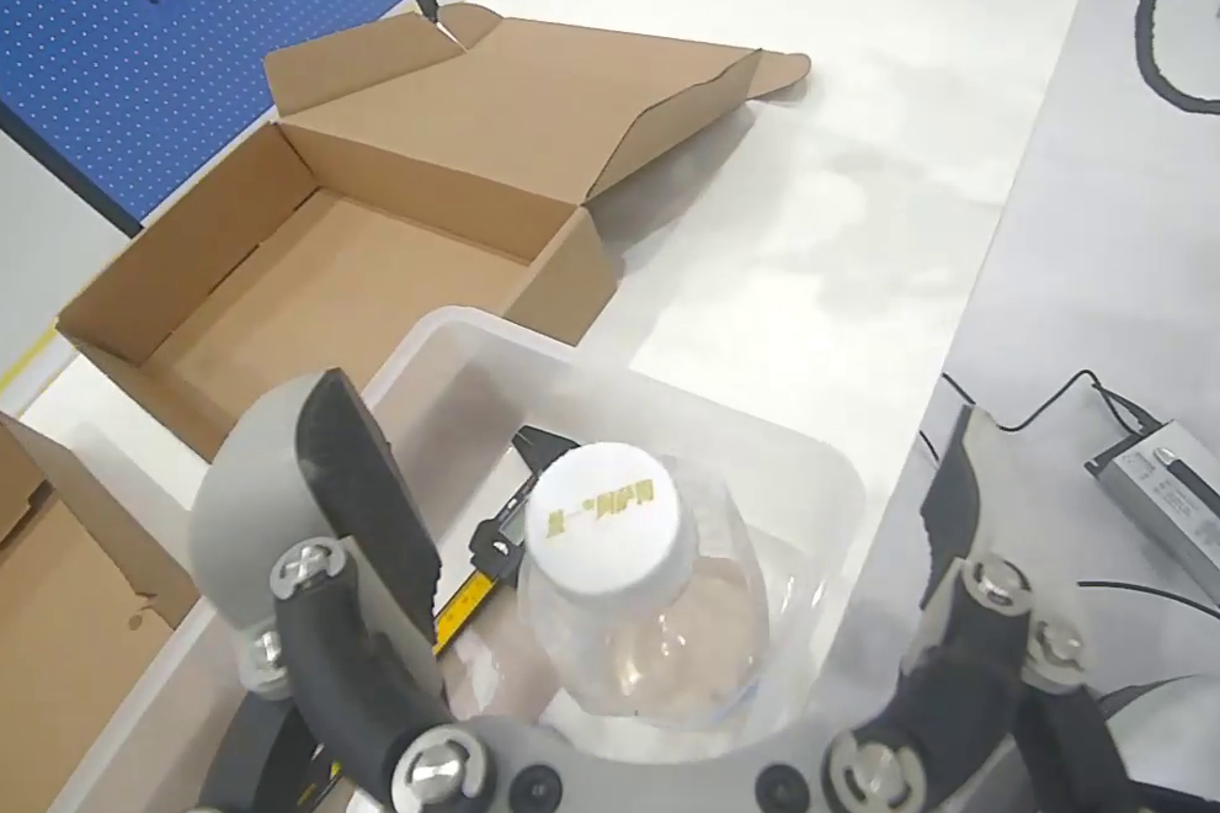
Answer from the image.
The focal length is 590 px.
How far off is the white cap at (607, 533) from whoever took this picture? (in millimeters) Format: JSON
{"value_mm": 106}

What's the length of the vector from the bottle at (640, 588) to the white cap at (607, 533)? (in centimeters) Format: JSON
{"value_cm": 1.1}

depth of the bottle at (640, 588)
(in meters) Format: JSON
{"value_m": 0.103}

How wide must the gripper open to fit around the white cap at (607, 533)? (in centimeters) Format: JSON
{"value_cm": 2.9}

